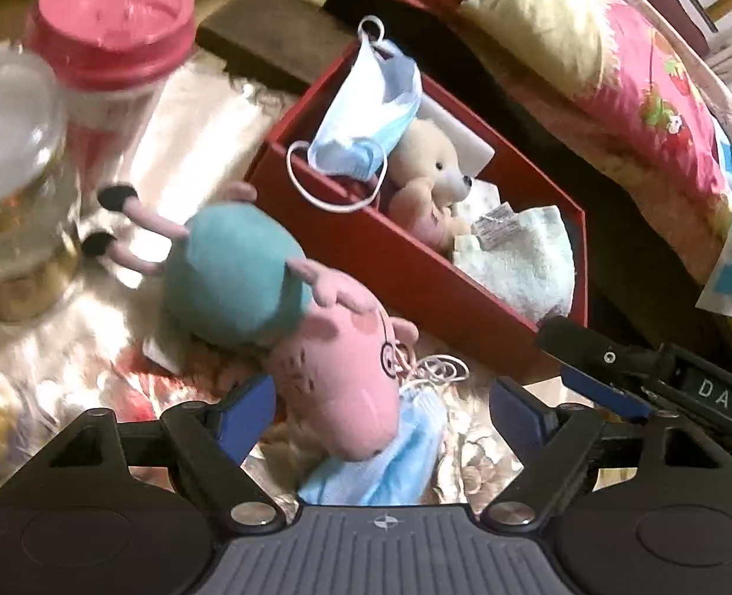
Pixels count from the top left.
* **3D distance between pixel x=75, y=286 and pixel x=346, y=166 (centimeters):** 17
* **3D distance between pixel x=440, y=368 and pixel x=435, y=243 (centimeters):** 9
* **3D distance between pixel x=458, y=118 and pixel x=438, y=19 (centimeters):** 17
